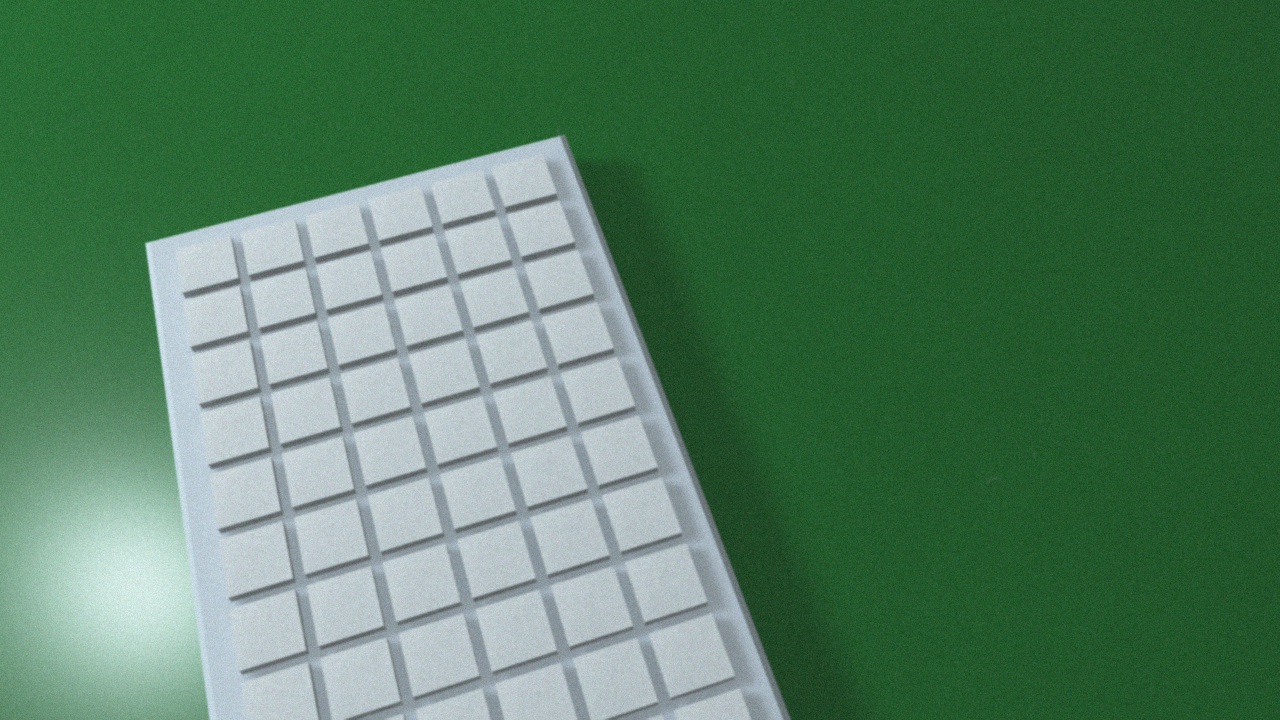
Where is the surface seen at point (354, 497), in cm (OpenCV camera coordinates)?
(-7.4, 3.6, 30.4)

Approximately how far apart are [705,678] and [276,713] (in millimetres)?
100

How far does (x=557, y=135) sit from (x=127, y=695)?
0.208 metres

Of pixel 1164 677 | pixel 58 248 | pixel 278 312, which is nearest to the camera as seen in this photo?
pixel 1164 677

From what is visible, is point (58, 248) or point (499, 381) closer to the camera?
point (499, 381)

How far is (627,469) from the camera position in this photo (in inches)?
11.93

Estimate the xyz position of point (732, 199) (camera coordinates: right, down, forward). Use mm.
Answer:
(29, -50, 369)

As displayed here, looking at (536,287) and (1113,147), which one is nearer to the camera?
(536,287)

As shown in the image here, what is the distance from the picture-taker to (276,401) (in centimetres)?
31.5

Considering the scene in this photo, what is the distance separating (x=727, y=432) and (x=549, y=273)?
0.068m

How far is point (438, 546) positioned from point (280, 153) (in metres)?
0.159

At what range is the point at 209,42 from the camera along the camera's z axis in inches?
16.07

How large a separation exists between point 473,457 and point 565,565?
4.0 cm

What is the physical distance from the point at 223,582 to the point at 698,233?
0.169 metres

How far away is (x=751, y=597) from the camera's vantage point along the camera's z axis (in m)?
0.302

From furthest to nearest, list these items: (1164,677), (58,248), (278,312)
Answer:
1. (58,248)
2. (278,312)
3. (1164,677)

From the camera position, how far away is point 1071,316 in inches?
13.55

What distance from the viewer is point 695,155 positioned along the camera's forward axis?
14.89 inches

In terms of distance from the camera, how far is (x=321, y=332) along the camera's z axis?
0.330 meters

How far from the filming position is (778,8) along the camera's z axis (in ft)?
1.350

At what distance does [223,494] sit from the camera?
301 millimetres

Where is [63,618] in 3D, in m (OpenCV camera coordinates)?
(-0.149, 0.067, 0.303)

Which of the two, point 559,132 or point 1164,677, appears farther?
point 559,132
